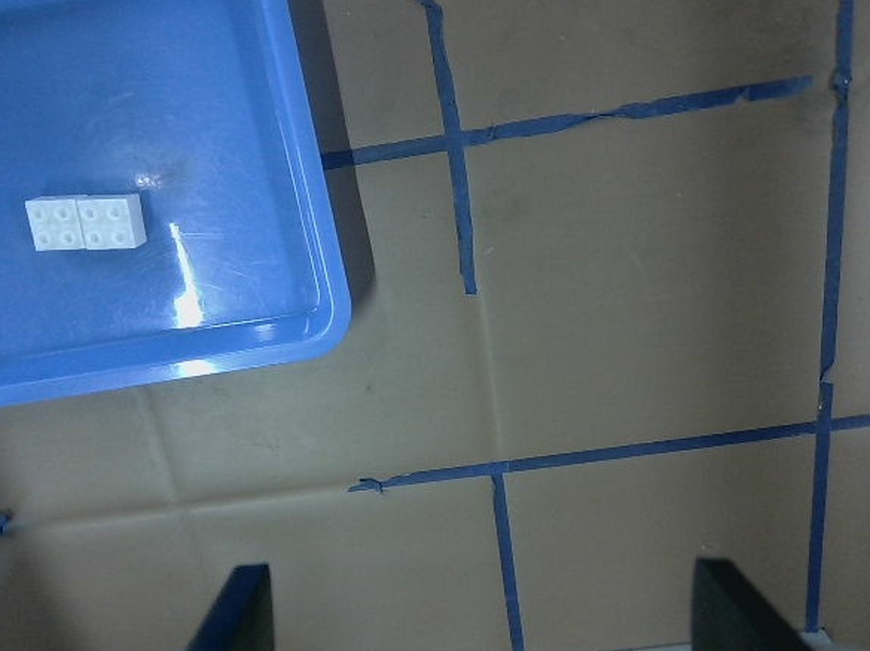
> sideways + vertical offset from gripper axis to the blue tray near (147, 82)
left by 18.5 cm; up by 18.4 cm
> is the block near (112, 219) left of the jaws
yes
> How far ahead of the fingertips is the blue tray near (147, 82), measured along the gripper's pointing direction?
approx. 28.3 cm
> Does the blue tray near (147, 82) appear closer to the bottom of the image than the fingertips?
no
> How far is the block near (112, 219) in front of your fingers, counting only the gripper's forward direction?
approx. 28.7 cm
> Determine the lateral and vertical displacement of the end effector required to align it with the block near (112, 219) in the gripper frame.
left by 21.2 cm; up by 10.0 cm
